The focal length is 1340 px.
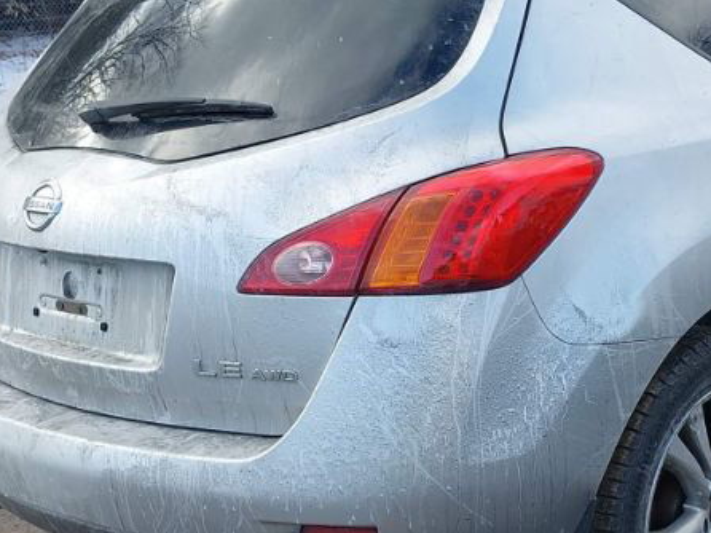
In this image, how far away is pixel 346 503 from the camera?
238 centimetres

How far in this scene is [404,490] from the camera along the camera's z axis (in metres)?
2.37

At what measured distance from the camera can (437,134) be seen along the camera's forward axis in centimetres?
248

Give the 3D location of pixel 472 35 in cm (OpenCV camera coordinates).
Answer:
(23, -44, 262)

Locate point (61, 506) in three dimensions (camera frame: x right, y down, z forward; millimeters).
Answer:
(-578, 478, 2733)

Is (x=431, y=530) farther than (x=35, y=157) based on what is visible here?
No

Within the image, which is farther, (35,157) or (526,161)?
(35,157)

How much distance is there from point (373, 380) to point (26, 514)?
92cm

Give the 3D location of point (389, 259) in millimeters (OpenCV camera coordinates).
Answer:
(62, -12, 2388)

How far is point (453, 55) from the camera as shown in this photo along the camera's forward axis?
8.52ft

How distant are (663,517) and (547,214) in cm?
77

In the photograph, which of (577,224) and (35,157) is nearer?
(577,224)

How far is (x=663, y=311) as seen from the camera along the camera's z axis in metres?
2.58

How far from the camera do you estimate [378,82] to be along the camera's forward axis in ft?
8.53

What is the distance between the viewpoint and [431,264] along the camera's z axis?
237cm

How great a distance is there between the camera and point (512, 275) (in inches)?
93.9

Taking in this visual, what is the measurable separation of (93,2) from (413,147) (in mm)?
1245

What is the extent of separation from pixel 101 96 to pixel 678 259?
50.8 inches

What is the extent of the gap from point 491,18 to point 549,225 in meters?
0.46

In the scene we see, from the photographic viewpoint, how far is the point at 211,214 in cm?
255

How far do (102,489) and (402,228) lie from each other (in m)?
0.79
